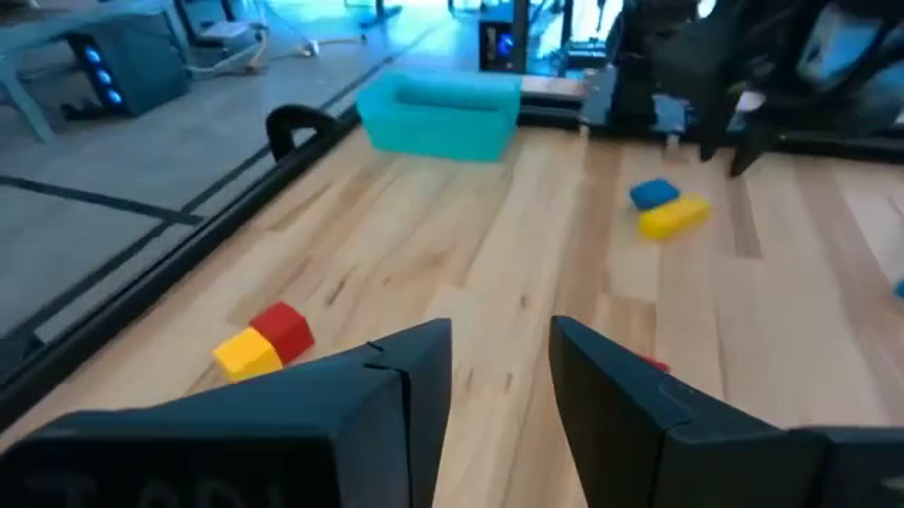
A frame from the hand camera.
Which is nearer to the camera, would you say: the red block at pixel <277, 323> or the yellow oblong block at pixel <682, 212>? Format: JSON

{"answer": "red block"}

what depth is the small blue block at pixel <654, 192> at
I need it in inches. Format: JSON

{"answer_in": 17.8}

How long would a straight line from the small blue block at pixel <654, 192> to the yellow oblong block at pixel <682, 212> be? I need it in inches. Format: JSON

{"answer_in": 1.3}

